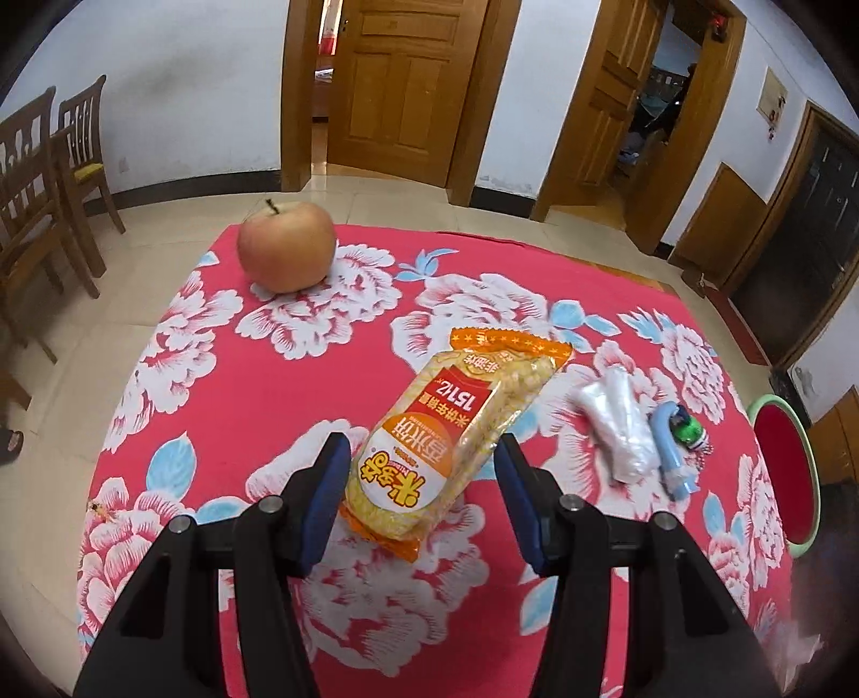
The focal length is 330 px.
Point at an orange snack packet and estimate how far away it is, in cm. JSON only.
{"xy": [422, 454], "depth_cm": 10.6}
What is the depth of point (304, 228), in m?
0.189
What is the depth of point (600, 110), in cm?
138.8
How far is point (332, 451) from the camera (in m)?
0.101
